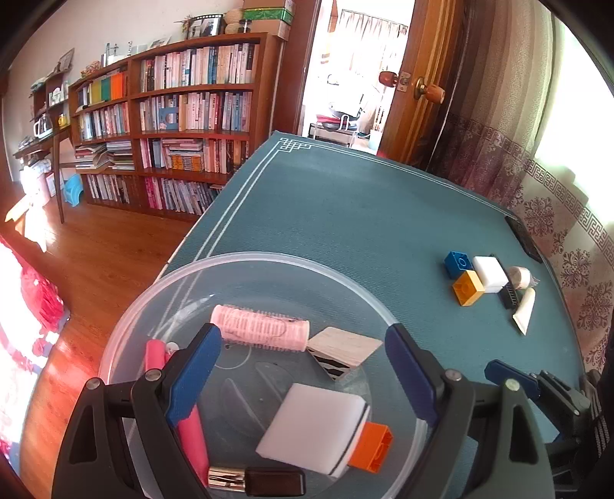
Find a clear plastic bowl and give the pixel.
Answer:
(246, 261)

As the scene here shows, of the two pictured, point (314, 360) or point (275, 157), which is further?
point (275, 157)

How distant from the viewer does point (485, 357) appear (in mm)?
185

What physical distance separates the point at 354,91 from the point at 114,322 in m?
4.411

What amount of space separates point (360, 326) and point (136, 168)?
1.561 m

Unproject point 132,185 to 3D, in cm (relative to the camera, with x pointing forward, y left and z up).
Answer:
(122.9, 114.7, 51.7)

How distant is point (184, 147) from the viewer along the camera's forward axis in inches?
41.62

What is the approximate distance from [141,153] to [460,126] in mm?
1649

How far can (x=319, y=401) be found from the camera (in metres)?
0.117

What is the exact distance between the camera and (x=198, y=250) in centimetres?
23.3

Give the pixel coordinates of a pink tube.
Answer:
[192,441]

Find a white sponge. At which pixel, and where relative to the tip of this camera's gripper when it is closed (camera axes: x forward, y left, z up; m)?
[311,430], offset (-0.027, -0.005, -0.055)

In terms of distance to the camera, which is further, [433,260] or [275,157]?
[275,157]

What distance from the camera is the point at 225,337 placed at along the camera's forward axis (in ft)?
0.496

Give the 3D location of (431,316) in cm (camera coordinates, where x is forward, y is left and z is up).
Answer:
(21.7, -13.6, -5.7)

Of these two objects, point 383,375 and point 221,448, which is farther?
point 383,375

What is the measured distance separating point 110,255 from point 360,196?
1.387 m

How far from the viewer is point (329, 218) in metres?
0.302

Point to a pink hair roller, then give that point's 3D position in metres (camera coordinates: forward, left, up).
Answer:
(261,328), at (0.155, 0.028, -0.045)

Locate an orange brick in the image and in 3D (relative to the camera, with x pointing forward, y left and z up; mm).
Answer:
(372, 447), at (101, -41, -108)

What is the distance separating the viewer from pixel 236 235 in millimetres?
256

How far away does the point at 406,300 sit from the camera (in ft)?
0.743
